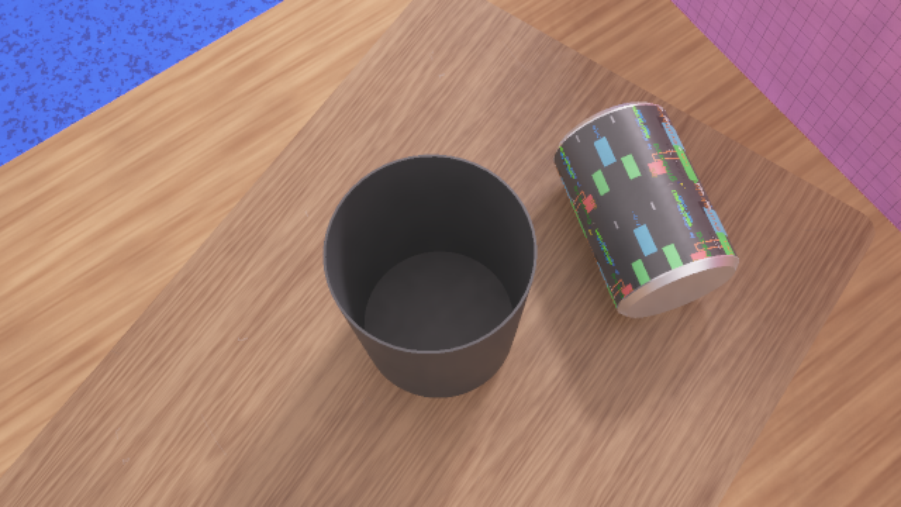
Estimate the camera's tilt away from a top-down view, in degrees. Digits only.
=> 21
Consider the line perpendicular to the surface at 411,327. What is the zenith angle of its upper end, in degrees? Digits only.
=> 0
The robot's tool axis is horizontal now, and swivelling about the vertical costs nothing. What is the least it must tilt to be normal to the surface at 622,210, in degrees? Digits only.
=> 56
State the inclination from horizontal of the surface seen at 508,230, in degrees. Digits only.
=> 87
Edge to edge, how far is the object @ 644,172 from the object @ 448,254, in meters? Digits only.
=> 0.049
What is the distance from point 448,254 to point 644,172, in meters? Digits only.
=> 0.133
